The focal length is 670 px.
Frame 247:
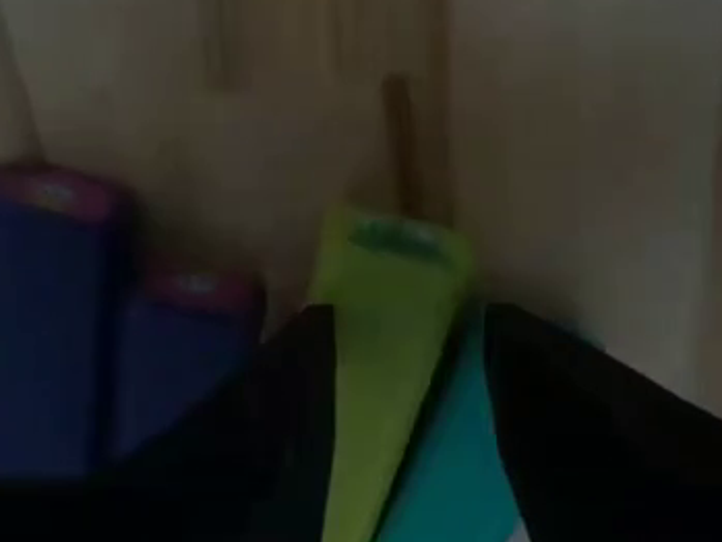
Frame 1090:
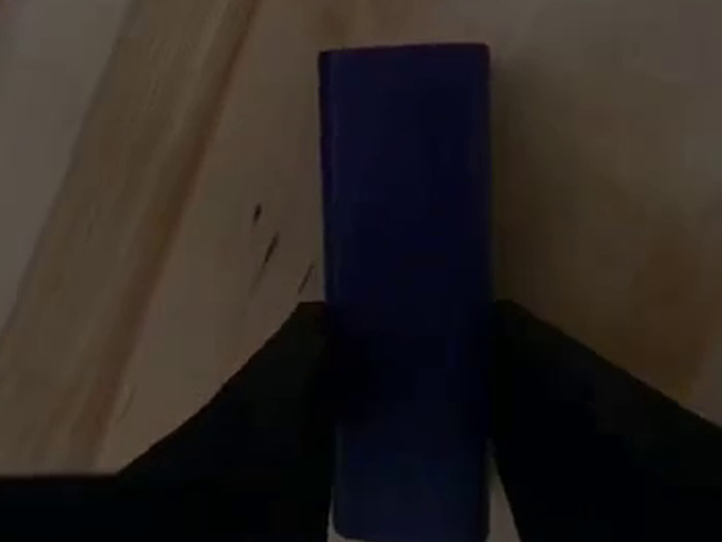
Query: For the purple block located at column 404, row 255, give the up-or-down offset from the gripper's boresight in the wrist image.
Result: Go 20 mm up.
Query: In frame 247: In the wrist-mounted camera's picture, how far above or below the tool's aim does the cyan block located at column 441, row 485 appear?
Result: Just 29 mm down.
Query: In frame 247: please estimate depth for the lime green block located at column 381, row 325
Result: Roughly 107 mm.
